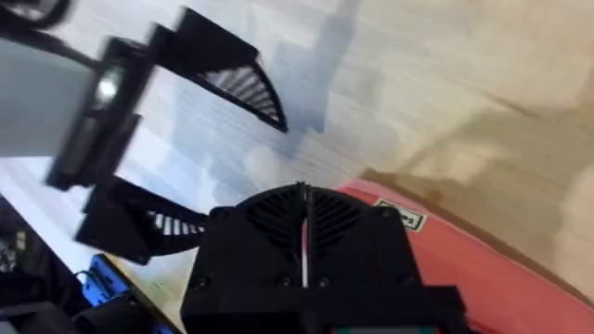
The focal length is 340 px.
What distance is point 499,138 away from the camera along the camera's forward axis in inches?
9.85

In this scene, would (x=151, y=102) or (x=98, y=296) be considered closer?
(x=151, y=102)

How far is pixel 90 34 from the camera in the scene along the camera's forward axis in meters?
0.46

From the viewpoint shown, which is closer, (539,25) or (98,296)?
(539,25)

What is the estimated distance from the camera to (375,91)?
291 mm

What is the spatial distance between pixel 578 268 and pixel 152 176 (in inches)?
16.69

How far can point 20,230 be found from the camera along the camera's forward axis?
2.08 m

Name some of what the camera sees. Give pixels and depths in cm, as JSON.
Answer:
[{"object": "bag", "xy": [445, 260], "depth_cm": 21.7}]

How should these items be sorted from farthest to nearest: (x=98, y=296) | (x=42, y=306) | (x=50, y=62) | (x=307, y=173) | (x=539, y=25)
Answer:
(x=98, y=296)
(x=42, y=306)
(x=307, y=173)
(x=539, y=25)
(x=50, y=62)

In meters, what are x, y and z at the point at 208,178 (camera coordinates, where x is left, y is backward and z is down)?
(0.104, -0.382, 0.018)

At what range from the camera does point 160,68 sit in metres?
0.41

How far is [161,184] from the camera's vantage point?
1.368 feet

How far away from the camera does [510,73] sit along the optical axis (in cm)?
24.5

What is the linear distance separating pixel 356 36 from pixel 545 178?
0.18 m

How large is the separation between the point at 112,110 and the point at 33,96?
40 millimetres

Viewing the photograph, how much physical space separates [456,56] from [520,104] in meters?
0.06

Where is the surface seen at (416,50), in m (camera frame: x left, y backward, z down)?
(-0.093, -0.273, -0.090)

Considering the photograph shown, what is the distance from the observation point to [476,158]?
0.847 ft
